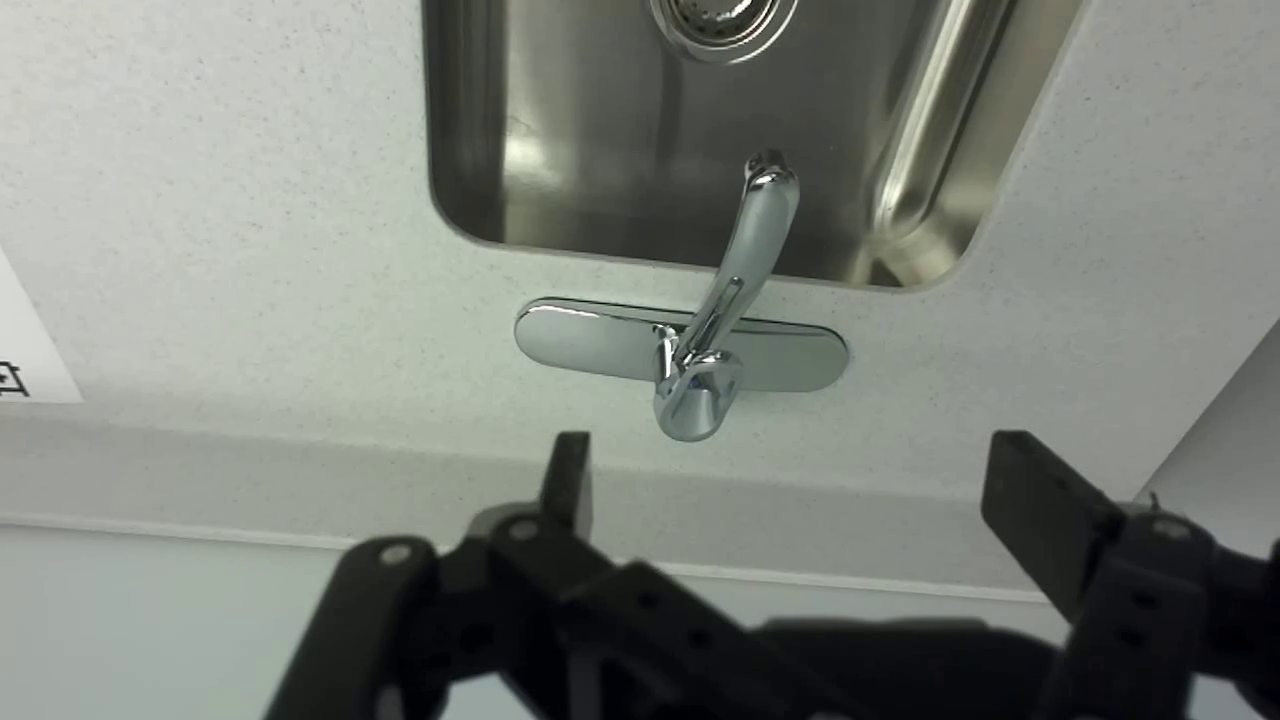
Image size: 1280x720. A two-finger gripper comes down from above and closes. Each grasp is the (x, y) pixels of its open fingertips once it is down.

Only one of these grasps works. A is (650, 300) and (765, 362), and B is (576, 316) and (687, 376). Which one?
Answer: A

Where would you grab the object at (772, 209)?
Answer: [[675, 313], [732, 342]]

